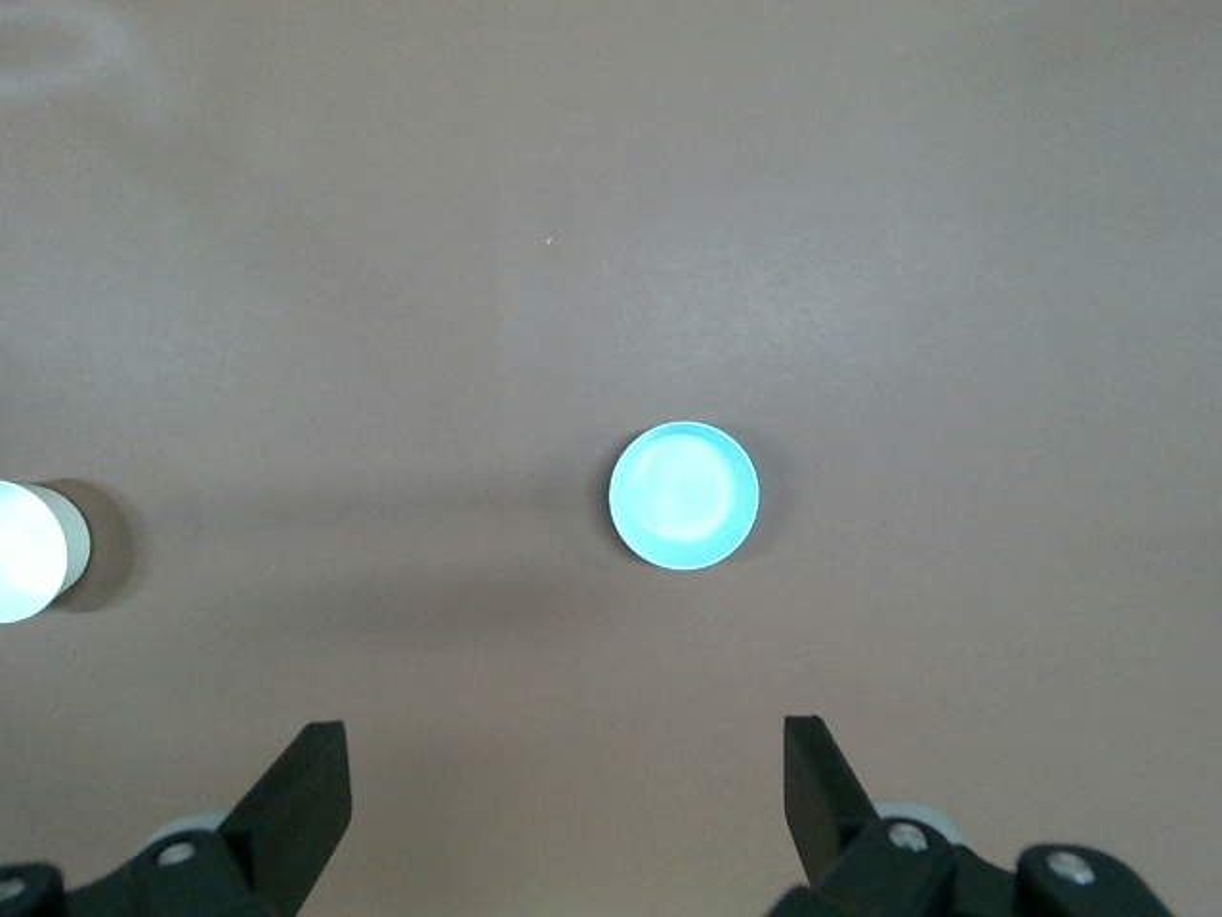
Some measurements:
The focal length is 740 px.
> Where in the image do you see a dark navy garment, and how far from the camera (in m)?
I'd need a view that shows the dark navy garment, and this one doesn't.
